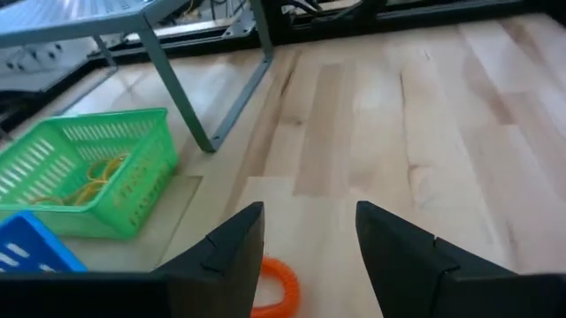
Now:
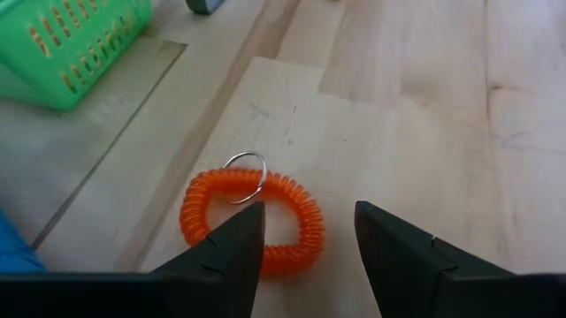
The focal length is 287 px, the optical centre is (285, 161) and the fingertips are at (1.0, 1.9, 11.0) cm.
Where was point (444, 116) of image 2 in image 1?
[379, 195]
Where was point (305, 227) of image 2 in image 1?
[287, 289]
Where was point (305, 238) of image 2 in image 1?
[288, 296]
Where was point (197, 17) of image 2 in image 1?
[207, 155]
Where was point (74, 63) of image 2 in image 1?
[134, 207]
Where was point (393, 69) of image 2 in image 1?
[342, 167]
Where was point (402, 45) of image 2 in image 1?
[348, 148]
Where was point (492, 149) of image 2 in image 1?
[413, 213]
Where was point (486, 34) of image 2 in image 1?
[405, 129]
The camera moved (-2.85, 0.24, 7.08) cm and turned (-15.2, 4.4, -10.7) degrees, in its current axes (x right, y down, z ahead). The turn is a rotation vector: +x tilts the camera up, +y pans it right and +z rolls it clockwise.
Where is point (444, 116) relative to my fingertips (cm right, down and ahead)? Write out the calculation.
Same point in image 1: (379, 195)
Lens distortion: small
Corrected for the turn = (379, 195) rotated by (15.2, -4.4, 10.7) degrees = (354, 133)
Shift in x = 354 - 444 = -90 px
Pixels from centre = 354 - 285 = 69 px
Depth = (focal length * move right - pixels from centre * move ahead) / shift = (287 * (-2.85) - 69 * 7.08) / (-90) = (-817.95 - 488.52) / (-90) = -1306.47 / (-90) = 14.5 cm
Right of the camera = (x - centre x) * depth / focal length = (444 - 285) * 14.5 / 287 = 8.0 cm
Down from the camera = (y - centre y) * depth / focal length = (116 - 161) * 14.5 / 287 = -2.3 cm
Offset = (right, down, depth) - fingertips = (8.0, -2.3, 14.5) - (1.0, 1.9, 11.0) = (7.0, -4.2, 3.5) cm
Between the fingers? no
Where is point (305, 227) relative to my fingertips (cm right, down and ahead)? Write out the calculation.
Same point in image 1: (287, 289)
Lens distortion: small
Corrected for the turn = (287, 289) rotated by (15.2, -4.4, 10.7) degrees = (250, 203)
Shift in x = 250 - 305 = -55 px
Pixels from centre = 250 - 285 = -35 px
Depth = (focal length * move right - pixels from centre * move ahead) / shift = (287 * (-2.85) - (-35) * 7.08) / (-55) = (-817.95 - (-247.8)) / (-55) = -570.15 / (-55) = 10.4 cm
Right of the camera = (x - centre x) * depth / focal length = (305 - 285) * 10.4 / 287 = 0.7 cm
Down from the camera = (y - centre y) * depth / focal length = (227 - 161) * 10.4 / 287 = 2.4 cm
Offset = (right, down, depth) - fingertips = (0.7, 2.4, 10.4) - (1.0, 1.9, 11.0) = (-0.3, 0.5, -0.6) cm
Between the fingers? yes
